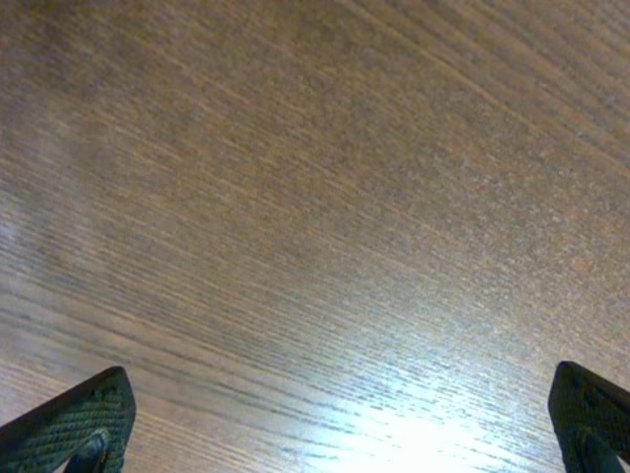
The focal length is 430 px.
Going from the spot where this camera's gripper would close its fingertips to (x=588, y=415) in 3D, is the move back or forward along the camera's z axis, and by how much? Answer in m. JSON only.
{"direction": "back", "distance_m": 0.017}

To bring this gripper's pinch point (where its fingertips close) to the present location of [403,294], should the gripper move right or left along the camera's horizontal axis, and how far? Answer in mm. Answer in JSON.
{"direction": "right", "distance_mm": 31}

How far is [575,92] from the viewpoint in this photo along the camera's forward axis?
0.517ft

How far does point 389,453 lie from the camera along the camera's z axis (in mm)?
193

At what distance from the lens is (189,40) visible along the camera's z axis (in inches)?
5.95

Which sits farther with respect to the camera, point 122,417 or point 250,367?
point 250,367

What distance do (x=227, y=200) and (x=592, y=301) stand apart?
161mm

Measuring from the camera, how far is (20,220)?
0.539 ft

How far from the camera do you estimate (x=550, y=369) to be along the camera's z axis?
18.5 cm

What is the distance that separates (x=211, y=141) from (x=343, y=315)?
0.281ft

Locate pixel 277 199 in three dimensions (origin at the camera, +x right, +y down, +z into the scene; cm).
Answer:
(-1.4, -1.4, 16.5)

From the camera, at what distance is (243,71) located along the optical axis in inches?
6.06

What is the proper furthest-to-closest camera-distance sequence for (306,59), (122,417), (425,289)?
(425,289), (306,59), (122,417)

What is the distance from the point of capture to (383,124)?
0.159m

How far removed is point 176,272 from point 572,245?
16.3cm

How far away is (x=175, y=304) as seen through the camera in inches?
6.82

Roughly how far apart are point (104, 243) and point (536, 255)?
0.173m

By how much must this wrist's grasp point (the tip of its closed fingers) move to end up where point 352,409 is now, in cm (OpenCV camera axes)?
(1.1, 4.2, 9.1)

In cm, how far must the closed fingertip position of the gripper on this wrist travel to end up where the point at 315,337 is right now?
8.4

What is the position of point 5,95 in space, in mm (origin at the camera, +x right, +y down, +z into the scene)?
(-107, -49, 154)

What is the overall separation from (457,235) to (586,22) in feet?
0.305

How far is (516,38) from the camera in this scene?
15.3 centimetres

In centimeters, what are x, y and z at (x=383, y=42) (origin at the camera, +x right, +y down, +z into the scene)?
(2.5, -7.0, 15.2)

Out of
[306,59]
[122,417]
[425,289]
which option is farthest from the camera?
[425,289]

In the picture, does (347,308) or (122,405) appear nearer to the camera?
(122,405)

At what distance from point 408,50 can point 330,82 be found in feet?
0.102
